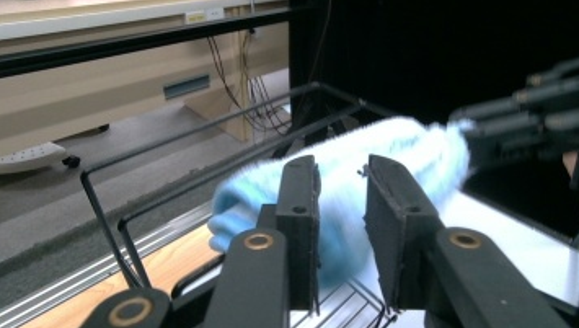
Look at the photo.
Give me the difference in range between pixel x=119, y=92 and the cloth at x=408, y=149, the first being farther.
A) 1.1 feet
B) 2.0 feet
C) 7.0 feet
D) 3.7 feet
=> D
Is it pixel x=532, y=54 or pixel x=98, y=247 that's farther from the camera?
A) pixel x=532, y=54
B) pixel x=98, y=247
=> B
Estimate the distance from the camera to pixel x=247, y=144.
A) 6.0 feet
B) 10.8 feet
=> A
camera distance: pixel x=534, y=0 less than pixel x=173, y=180?
A) No
B) Yes
=> B
